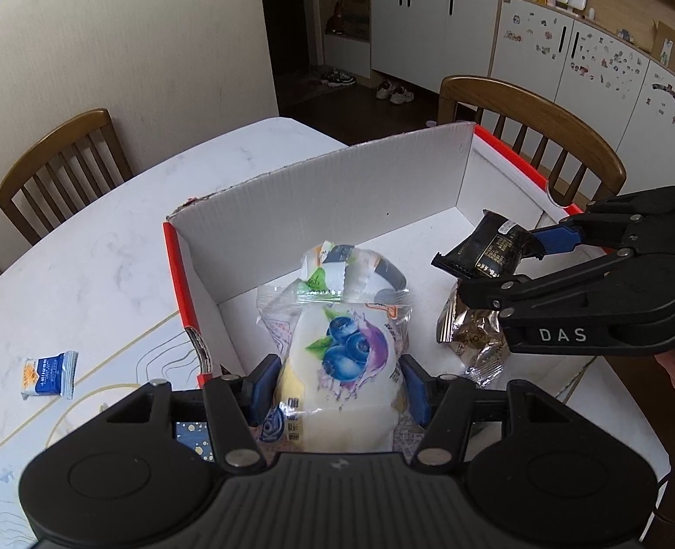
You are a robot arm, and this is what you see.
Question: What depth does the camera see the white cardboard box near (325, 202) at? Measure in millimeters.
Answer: 262

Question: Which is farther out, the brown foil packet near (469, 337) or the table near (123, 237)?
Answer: table

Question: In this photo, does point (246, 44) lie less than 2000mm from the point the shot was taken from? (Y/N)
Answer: Y

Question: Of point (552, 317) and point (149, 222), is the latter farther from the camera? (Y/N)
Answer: Y

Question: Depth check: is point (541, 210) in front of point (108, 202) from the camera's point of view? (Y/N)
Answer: Y

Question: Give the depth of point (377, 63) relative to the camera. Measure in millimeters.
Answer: 2095

